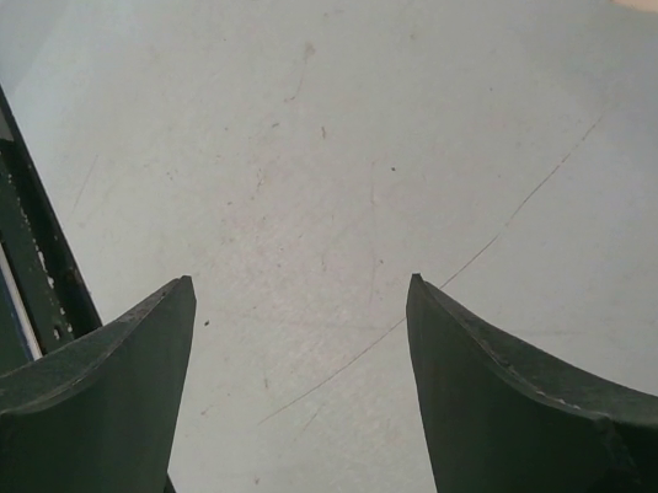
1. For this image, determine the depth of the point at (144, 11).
0.414 m
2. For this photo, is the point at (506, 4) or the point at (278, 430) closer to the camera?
The point at (506, 4)
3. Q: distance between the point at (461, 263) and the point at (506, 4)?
0.139 m
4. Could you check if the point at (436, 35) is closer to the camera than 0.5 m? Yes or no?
Yes
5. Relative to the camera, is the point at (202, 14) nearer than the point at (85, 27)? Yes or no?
Yes
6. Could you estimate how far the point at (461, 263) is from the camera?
0.287 m
